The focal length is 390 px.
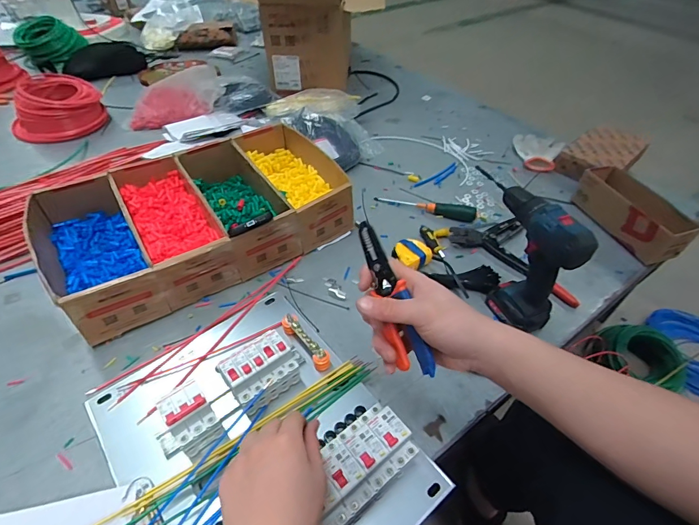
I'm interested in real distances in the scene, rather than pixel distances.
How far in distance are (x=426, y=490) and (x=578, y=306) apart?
1.475 ft

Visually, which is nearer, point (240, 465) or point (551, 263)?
point (240, 465)

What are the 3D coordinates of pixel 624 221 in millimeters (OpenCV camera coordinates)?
(605, -90, 859)

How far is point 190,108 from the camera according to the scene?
3.810 feet

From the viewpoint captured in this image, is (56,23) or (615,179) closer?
(615,179)

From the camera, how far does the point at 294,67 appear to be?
123.7 cm

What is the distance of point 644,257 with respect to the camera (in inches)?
34.71

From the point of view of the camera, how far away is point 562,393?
0.36 metres

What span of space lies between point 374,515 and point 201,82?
46.73 inches

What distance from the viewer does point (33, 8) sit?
1.89 m

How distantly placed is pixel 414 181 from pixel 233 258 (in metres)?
0.52

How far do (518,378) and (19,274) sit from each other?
2.835ft

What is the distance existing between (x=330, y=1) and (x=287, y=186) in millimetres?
651

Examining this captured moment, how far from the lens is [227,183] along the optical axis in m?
0.92

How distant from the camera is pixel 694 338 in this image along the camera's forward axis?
1.25 m

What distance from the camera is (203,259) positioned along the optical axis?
0.64 meters

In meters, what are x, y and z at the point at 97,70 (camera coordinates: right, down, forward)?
(-0.916, -0.696, 1.419)

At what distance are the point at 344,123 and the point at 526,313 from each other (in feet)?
2.29

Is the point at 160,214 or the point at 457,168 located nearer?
the point at 160,214

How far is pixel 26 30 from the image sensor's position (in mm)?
1482

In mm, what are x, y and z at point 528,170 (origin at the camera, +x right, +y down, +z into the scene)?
(500, -258, 1090)

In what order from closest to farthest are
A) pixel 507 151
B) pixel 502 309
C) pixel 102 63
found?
1. pixel 502 309
2. pixel 507 151
3. pixel 102 63

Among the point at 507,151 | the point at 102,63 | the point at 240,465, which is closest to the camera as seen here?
the point at 240,465
